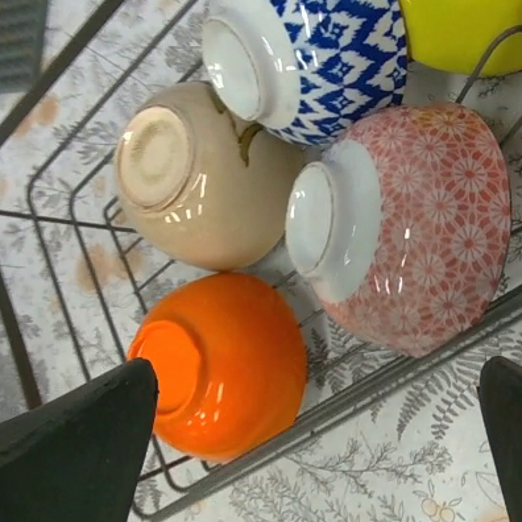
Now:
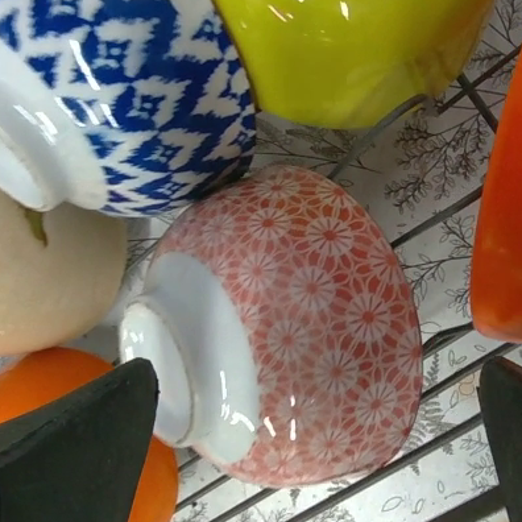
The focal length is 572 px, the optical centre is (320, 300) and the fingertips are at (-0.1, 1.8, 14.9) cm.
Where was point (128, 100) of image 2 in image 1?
[325, 26]
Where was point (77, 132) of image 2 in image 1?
[289, 48]
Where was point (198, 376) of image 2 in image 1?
[338, 224]
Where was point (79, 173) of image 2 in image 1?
[285, 84]
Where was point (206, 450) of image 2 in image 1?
[323, 285]
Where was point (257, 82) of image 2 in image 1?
[411, 33]
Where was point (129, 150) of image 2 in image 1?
[319, 63]
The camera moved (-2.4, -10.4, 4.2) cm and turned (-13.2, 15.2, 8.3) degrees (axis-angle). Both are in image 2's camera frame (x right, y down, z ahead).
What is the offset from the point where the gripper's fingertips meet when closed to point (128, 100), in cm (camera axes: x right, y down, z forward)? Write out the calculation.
In image 1: (325, 26)
Lens distortion: small
Without the rotation = (325, 26) rotated by (13.2, -15.2, -8.3) degrees = (98, -164)
Shift in y = -164 − 100 = -264 px
Pixels from centre = -164 − 300 = -464 px
Depth = (focal length × move down − pixels from centre × move ahead) / shift = (572 × (-10.4) − (-464) × 4.2) / (-264) = (-5948.8 − (-1948.8)) / (-264) = -4000 / (-264) = 15.2 cm
Right of the camera = (x − centre x) × depth / focal length = (128 − 320) × 15.2 / 572 = -5.1 cm
Down from the camera = (y − centre y) × depth / focal length = (100 − 300) × 15.2 / 572 = -5.3 cm
From the fingertips = (right, down, depth) − fingertips = (-5.1, -5.3, 15.2) − (-0.1, 1.8, 14.9) = (-5.0, -7.1, 0.3) cm
Is that point where the fingertips would close? no
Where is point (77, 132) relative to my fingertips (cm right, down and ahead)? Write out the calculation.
In image 1: (289, 48)
Lens distortion: small
Without the rotation = (289, 48) rotated by (13.2, -15.2, -8.3) degrees = (57, -134)
Shift in y = -134 − 132 = -266 px
Pixels from centre = -134 − 300 = -434 px
Depth = (focal length × move down − pixels from centre × move ahead) / shift = (572 × (-10.4) − (-434) × 4.2) / (-266) = (-5948.8 − (-1822.8)) / (-266) = -4126 / (-266) = 15.5 cm
Right of the camera = (x − centre x) × depth / focal length = (77 − 320) × 15.5 / 572 = -6.6 cm
Down from the camera = (y − centre y) × depth / focal length = (132 − 300) × 15.5 / 572 = -4.6 cm
From the fingertips = (right, down, depth) − fingertips = (-6.6, -4.6, 15.5) − (-0.1, 1.8, 14.9) = (-6.5, -6.4, 0.6) cm
Is that point where the fingertips would close? no
